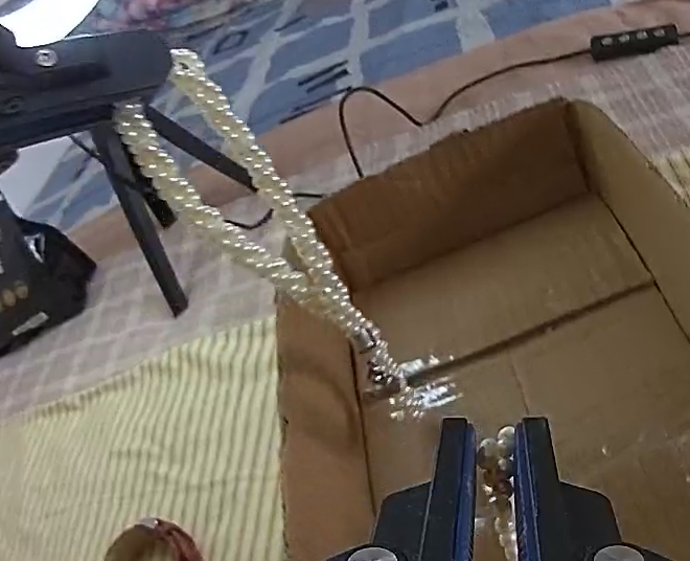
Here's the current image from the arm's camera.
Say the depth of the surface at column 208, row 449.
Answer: 349mm
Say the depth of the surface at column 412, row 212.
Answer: 345mm
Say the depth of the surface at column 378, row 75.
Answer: 624mm
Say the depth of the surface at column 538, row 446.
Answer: 104mm
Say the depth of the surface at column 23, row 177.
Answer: 982mm
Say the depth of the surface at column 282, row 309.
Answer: 296mm
